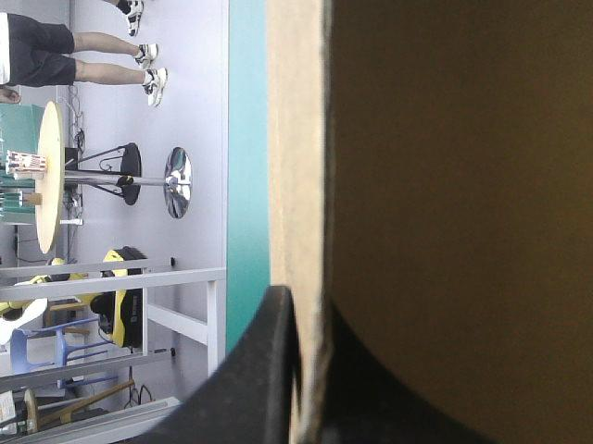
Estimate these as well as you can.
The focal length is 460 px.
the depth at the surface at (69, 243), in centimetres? About 566.6 centimetres.
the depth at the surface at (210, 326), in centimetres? About 248.9 centimetres.
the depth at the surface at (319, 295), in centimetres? About 8.0 centimetres.
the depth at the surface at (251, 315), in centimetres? About 55.4 centimetres.
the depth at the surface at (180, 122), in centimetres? About 328.2 centimetres.
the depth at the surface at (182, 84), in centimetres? About 327.4 centimetres.
